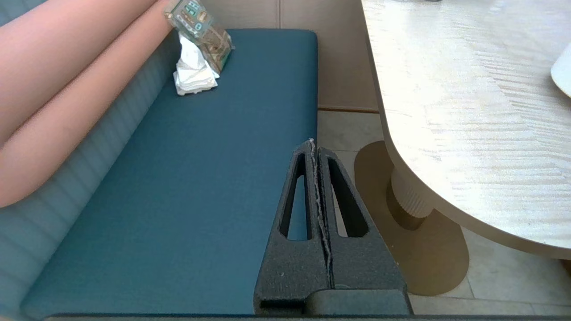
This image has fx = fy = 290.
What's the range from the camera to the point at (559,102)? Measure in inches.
Approximately 16.8 in
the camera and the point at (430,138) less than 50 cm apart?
Yep
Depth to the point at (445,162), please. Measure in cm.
Approximately 34.3 cm
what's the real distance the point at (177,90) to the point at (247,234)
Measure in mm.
Approximately 601 mm
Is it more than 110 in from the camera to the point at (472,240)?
Nope
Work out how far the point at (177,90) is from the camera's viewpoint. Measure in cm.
Approximately 97.4 cm
